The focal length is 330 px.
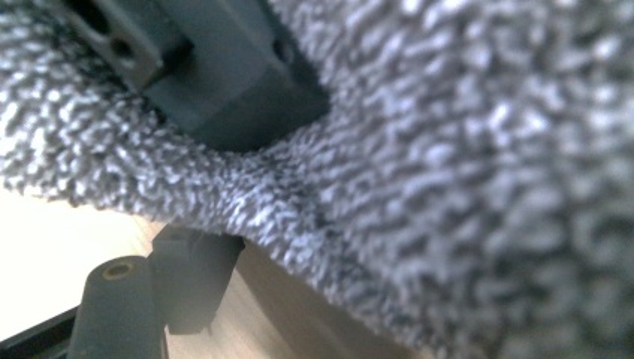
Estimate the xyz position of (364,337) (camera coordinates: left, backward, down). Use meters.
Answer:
(-0.014, -0.093, 0.045)

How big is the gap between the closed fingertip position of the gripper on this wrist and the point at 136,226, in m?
0.07

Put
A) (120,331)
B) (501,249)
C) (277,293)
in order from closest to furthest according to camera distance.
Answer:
(501,249), (120,331), (277,293)

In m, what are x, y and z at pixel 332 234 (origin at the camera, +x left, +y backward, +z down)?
(-0.002, -0.042, 0.007)

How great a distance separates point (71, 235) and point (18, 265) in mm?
17

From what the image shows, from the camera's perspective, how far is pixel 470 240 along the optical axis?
0.03 meters

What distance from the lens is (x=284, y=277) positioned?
101 millimetres

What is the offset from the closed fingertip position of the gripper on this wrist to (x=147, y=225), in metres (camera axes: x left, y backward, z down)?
(0.068, 0.000, 0.009)

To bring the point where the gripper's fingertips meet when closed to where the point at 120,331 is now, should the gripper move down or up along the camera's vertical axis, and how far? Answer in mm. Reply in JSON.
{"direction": "down", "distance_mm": 23}

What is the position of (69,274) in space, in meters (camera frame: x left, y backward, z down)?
(0.081, -0.106, 0.031)

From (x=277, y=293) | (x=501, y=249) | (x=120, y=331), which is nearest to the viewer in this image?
(x=501, y=249)

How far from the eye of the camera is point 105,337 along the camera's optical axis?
61 millimetres

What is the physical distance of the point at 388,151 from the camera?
3.3 centimetres

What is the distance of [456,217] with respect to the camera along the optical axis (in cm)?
2.9

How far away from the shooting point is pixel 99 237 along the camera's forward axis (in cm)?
11.1

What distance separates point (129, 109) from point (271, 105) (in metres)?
0.02

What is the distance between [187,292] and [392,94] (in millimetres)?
73

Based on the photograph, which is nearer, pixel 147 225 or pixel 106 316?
pixel 106 316

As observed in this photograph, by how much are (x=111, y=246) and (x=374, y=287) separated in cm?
10.5

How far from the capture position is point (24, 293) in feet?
0.34

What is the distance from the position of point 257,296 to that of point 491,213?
8.5 centimetres

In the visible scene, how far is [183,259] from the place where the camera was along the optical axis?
7.7 centimetres

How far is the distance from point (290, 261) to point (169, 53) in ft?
0.09

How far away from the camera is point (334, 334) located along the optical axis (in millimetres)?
93

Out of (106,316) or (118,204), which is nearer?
(118,204)

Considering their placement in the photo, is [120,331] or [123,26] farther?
[120,331]
